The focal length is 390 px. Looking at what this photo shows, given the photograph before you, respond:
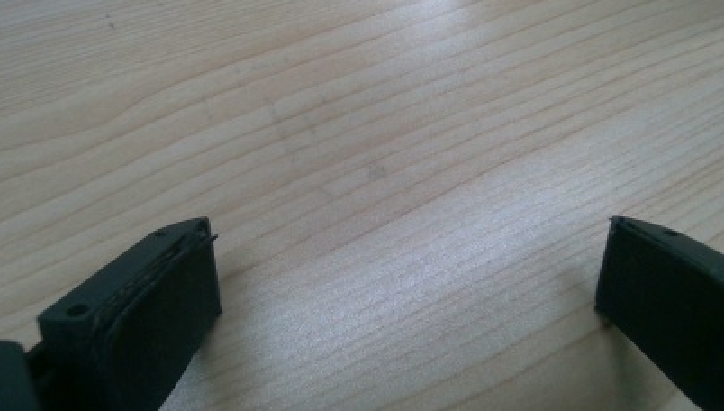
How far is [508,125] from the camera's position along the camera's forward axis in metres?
0.120

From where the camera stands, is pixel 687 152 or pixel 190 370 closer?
pixel 190 370

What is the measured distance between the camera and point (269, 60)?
134 mm

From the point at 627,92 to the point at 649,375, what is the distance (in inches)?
3.41

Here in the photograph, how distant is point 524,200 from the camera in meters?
0.109

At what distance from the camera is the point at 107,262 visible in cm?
10.3

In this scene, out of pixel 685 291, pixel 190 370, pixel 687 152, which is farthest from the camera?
pixel 687 152

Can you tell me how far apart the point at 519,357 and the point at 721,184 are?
80mm

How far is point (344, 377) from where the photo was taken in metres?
0.089

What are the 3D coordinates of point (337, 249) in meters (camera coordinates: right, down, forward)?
(-0.006, 0.012, 0.103)

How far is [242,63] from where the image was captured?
134 millimetres

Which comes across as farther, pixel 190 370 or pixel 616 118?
pixel 616 118

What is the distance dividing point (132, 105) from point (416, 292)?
0.107 meters

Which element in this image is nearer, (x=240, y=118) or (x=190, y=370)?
(x=190, y=370)

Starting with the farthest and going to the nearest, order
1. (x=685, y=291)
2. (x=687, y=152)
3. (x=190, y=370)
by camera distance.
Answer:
(x=687, y=152) > (x=190, y=370) > (x=685, y=291)

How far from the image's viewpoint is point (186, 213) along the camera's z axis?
10.9 centimetres

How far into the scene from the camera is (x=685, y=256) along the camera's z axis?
0.062 meters

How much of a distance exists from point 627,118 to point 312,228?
103mm

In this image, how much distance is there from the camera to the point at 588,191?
0.358 ft

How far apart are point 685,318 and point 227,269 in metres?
0.096

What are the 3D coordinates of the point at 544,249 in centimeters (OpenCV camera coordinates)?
(4.8, 1.2, 10.2)

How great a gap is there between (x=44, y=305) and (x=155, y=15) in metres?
0.107

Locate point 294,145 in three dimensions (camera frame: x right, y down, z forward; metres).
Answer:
(-0.020, -0.018, 0.118)
